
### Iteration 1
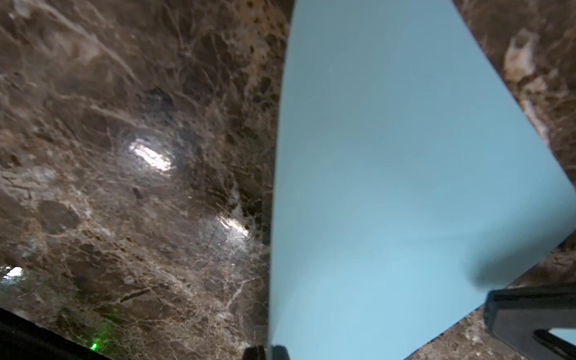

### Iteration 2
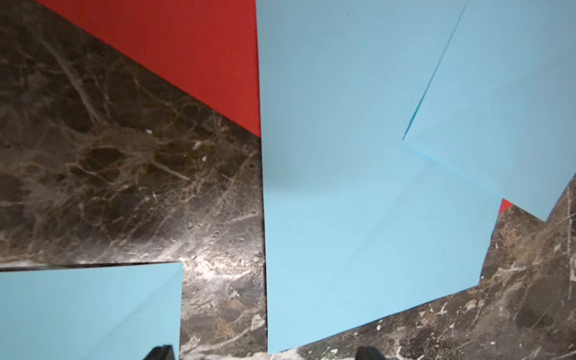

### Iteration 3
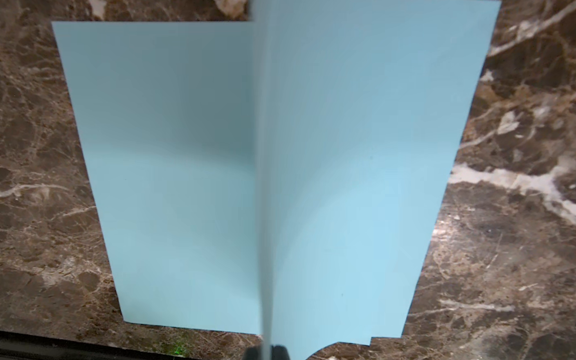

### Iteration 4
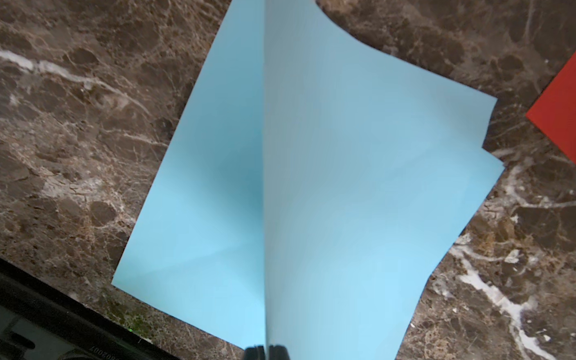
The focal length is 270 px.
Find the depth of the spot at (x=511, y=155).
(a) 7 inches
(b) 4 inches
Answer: (a)
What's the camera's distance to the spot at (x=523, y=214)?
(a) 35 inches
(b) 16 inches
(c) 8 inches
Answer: (c)
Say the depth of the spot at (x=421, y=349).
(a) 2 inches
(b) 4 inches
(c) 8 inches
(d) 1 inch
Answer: (c)
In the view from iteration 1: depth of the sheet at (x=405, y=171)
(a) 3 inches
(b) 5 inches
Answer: (b)
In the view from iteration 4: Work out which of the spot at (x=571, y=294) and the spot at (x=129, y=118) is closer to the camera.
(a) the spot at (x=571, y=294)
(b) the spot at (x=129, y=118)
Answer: (b)
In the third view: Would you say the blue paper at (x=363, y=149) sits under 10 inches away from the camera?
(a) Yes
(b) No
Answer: (a)
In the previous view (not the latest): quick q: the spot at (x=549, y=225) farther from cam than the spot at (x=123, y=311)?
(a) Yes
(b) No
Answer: (b)
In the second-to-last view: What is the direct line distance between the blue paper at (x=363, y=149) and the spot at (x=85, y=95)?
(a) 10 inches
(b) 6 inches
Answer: (b)
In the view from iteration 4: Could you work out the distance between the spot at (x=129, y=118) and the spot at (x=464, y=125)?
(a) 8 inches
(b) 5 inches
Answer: (a)
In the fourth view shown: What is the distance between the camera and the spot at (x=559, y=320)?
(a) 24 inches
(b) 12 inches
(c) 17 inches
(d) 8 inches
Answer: (d)
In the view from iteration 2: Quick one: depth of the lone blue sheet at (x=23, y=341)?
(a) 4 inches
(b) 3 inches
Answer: (a)
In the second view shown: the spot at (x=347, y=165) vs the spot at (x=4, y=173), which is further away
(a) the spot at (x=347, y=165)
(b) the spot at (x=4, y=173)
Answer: (a)
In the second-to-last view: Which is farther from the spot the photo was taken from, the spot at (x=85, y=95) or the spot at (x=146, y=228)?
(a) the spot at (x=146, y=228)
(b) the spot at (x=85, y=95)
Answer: (a)
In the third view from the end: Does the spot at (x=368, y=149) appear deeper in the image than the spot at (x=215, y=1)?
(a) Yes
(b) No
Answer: (a)
